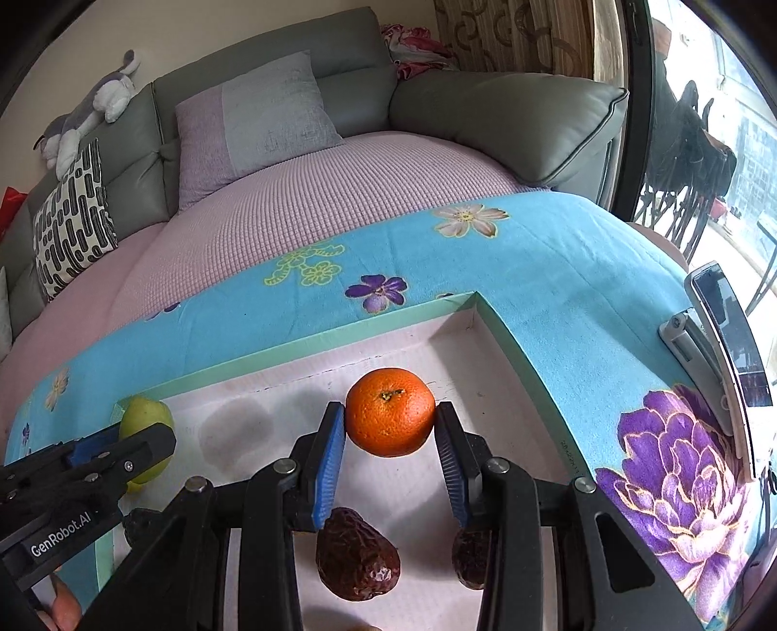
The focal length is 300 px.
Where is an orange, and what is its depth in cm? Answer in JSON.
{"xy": [390, 418], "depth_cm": 10.9}
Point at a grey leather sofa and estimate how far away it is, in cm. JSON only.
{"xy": [510, 117], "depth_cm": 35.4}
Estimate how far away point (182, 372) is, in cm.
20.7
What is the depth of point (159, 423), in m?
0.12
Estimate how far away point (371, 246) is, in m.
0.27
